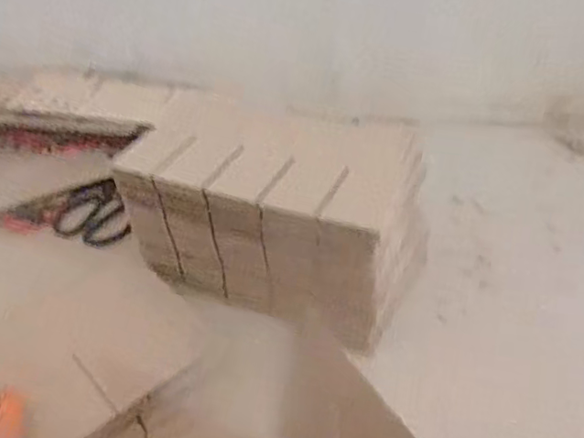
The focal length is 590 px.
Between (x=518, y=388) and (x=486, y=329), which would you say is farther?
(x=486, y=329)

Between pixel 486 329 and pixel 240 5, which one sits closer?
pixel 486 329

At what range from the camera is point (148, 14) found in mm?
979

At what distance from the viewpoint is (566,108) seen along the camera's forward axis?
3.093ft

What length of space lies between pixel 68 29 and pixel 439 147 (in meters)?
0.641

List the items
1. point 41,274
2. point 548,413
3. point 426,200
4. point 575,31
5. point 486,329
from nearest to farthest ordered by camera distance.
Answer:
point 548,413
point 486,329
point 41,274
point 426,200
point 575,31

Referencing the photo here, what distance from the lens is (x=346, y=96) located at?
1007mm

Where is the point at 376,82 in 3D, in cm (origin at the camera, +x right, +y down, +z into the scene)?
(14.3, -23.0, 99.6)

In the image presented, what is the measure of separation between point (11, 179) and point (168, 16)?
1.194ft

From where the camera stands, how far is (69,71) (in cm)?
99.2

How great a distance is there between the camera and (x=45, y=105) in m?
0.953

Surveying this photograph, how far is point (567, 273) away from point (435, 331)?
0.187 meters

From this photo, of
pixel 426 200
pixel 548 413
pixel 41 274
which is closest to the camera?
pixel 548 413

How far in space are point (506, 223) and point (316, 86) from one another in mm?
404

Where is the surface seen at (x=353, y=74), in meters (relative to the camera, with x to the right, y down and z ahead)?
(0.104, -0.244, 0.996)

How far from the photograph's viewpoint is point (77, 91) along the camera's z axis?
38.48 inches

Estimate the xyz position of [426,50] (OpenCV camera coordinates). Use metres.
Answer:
(0.219, -0.275, 0.964)

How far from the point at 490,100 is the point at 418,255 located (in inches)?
15.91

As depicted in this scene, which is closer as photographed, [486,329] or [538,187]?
[486,329]

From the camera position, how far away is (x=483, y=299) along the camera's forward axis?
65.9 cm

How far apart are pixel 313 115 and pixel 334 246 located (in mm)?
507

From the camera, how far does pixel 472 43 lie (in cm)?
95.0

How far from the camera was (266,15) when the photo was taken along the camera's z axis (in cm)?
95.6
